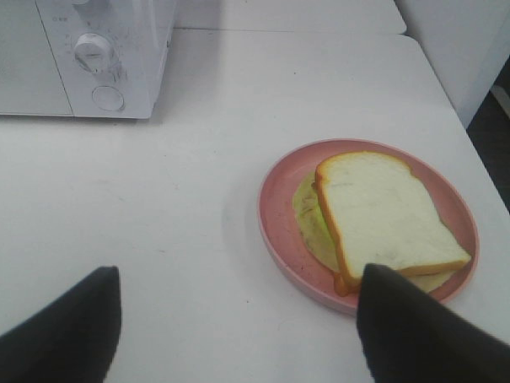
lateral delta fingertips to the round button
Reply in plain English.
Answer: Probably 0.146 m left.
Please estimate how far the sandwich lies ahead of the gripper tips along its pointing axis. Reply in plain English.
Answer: It's 0.243 m.
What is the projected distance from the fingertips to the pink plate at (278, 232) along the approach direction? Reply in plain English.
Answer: That'd be 0.270 m.
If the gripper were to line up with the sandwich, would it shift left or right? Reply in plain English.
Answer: It's right for the sandwich.
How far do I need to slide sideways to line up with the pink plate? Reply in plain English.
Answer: 0.044 m right, more or less.
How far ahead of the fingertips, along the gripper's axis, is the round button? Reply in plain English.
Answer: That'd be 0.396 m.
